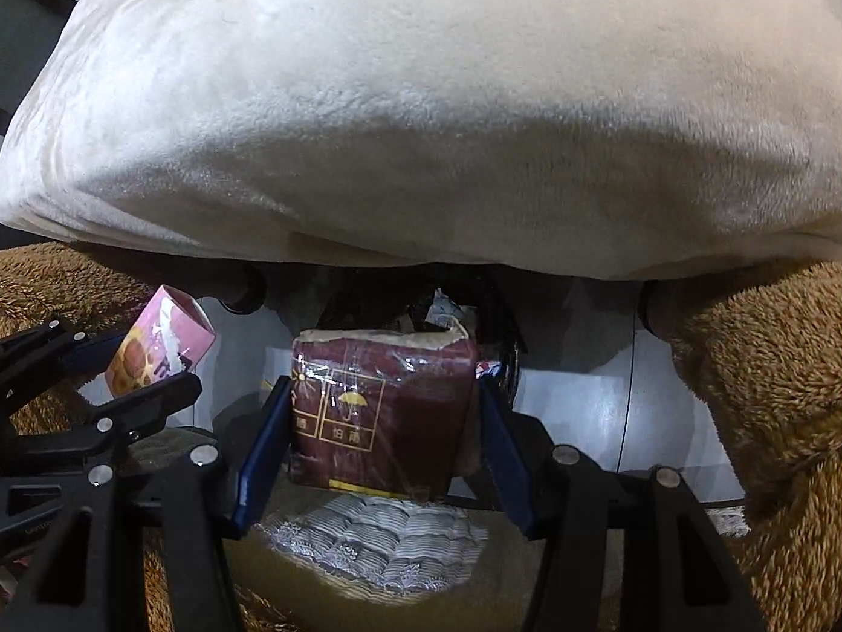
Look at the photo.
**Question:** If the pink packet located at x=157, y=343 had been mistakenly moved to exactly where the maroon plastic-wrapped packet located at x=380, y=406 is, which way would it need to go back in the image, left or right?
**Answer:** Left

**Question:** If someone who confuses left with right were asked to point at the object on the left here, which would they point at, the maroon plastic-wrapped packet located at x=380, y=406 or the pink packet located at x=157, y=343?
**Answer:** The maroon plastic-wrapped packet

